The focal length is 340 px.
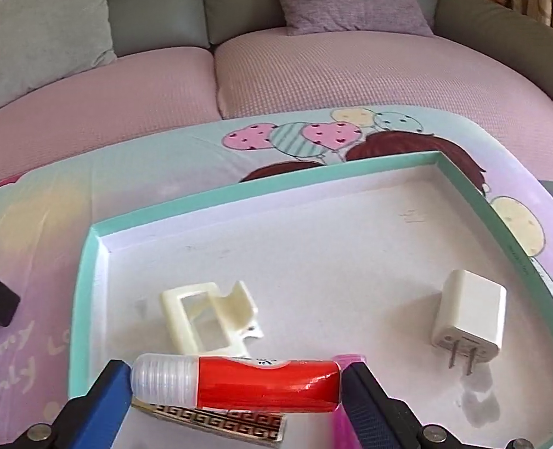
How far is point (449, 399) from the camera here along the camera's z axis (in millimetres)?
153

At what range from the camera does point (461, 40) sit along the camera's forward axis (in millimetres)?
780

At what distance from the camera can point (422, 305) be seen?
0.196 metres

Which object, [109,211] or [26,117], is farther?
[26,117]

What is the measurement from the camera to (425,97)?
47.6cm

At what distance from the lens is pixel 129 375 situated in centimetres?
9.8

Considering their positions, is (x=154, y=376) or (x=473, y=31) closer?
(x=154, y=376)

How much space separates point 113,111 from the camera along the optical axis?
46.9 cm

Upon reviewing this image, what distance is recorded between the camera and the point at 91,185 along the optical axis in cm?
30.9

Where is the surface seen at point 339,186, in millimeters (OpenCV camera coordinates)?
(49, -31, 261)

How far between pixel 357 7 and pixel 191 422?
2.886 feet

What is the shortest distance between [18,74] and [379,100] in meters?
0.814

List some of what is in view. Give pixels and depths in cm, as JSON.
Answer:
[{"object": "white plug", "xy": [469, 315], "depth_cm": 16.0}, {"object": "red tube", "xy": [244, 381], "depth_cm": 10.2}, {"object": "tray", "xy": [79, 304], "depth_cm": 17.8}, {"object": "gold patterned bar", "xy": [222, 427], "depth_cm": 13.4}, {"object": "cream hair clip", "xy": [211, 315], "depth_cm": 17.1}]

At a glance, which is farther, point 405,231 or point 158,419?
point 405,231

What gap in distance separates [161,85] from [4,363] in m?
0.501

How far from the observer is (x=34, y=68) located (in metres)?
0.612

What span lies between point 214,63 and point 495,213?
0.712m

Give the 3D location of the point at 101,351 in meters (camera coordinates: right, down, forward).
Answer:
(-0.109, 0.078, 0.181)
